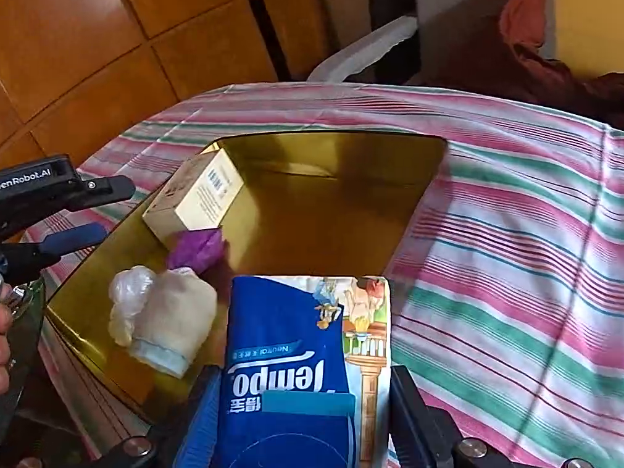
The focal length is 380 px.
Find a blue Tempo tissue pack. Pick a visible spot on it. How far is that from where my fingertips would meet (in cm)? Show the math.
Where the fingertips would meet: at (306, 378), depth ~ 12.9 cm
Blue Tempo tissue pack: at (307, 372), depth ~ 10.7 cm
Forward = object depth - fingertip depth = 10.7 - 12.9 = -2.2 cm
Right of the fingertips ~ 0.0 cm
Down from the fingertips ~ -0.8 cm
Distance = sqrt(forward**2 + right**2 + down**2) = sqrt((-2.2)**2 + 0.0**2 + (-0.8)**2) = 2.3 cm
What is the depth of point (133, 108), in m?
0.84
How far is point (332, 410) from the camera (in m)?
0.10
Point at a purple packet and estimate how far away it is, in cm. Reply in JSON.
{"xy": [197, 250], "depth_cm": 29.5}
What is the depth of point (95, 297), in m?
0.33
